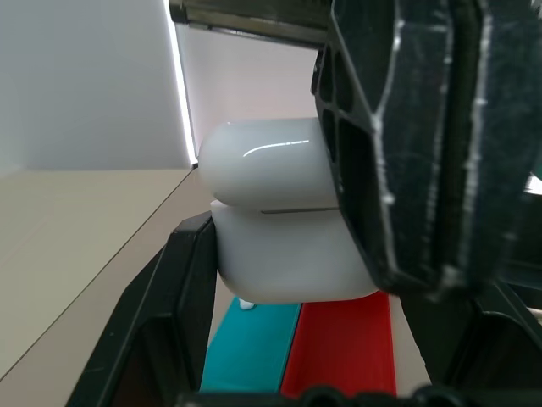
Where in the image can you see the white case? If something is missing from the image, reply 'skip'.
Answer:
column 279, row 225
